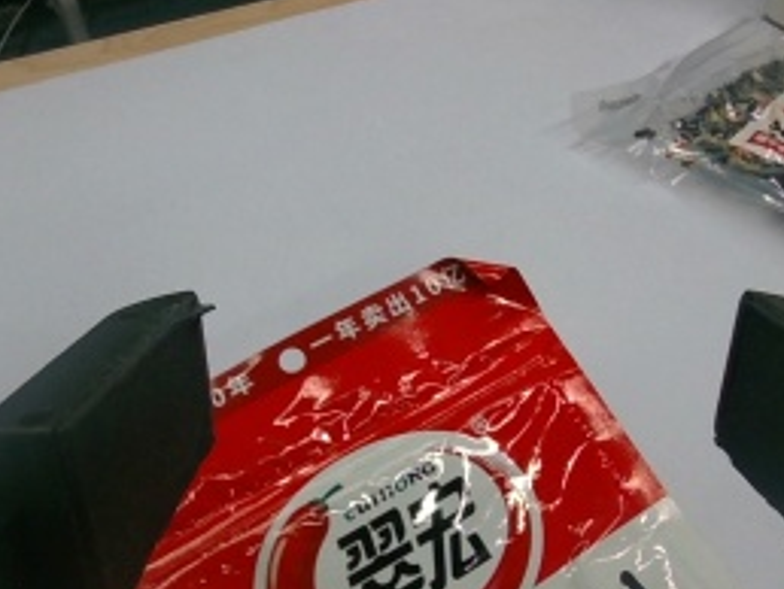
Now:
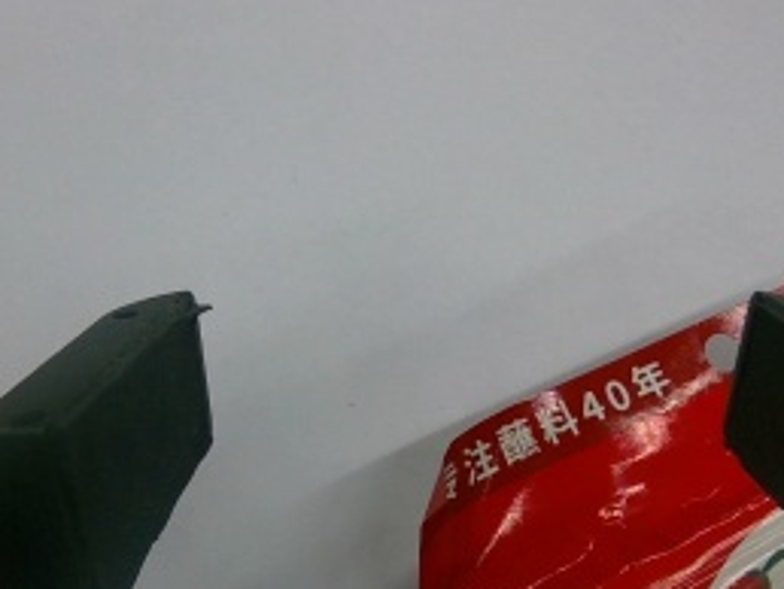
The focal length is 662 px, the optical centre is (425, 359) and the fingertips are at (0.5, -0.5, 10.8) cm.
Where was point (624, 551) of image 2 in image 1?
[222, 495]
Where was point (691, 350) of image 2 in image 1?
[270, 361]
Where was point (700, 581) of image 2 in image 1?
[273, 508]
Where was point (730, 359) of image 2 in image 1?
[299, 364]
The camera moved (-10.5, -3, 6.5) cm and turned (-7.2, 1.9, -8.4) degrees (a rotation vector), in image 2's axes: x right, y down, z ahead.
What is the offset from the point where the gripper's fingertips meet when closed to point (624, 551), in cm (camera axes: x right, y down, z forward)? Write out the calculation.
Match in image 1: (222, 495)
Lens distortion: small
With the camera's turn undone = (222, 495) rotated by (7.2, -1.9, 8.4) degrees = (189, 379)
Disparity in x = 189 - 624 = -435 px
Pixels from centre = 189 - 425 = -236 px
Depth = (focal length * move right - pixels from centre * move ahead) / disparity = (662 * (-10.5) - (-236) * 6.5) / (-435) = (-6951 - (-1534)) / (-435) = -5417 / (-435) = 12.5 cm
Right of the camera = (x - centre x) * depth / focal length = (624 - 425) * 12.5 / 662 = 3.8 cm
Down from the camera = (y - centre y) * depth / focal length = (551 - 359) * 12.5 / 662 = 3.6 cm
Offset = (right, down, depth) - fingertips = (3.8, 3.6, 12.5) - (0.5, -0.5, 10.8) = (3.3, 4.1, 1.7) cm
Between the fingers? no
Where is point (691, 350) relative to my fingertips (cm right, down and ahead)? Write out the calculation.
Match in image 1: (270, 361)
Lens distortion: small
With the camera's turn undone = (270, 361) rotated by (7.2, -1.9, 8.4) degrees = (253, 253)
Disparity in x = 253 - 691 = -438 px
Pixels from centre = 253 - 425 = -172 px
Depth = (focal length * move right - pixels from centre * move ahead) / disparity = (662 * (-10.5) - (-172) * 6.5) / (-438) = (-6951 - (-1118)) / (-438) = -5833 / (-438) = 13.3 cm
Right of the camera = (x - centre x) * depth / focal length = (691 - 425) * 13.3 / 662 = 5.3 cm
Down from the camera = (y - centre y) * depth / focal length = (350 - 359) * 13.3 / 662 = -0.2 cm
Offset = (right, down, depth) - fingertips = (5.3, -0.2, 13.3) - (0.5, -0.5, 10.8) = (4.8, 0.3, 2.5) cm
Between the fingers? no
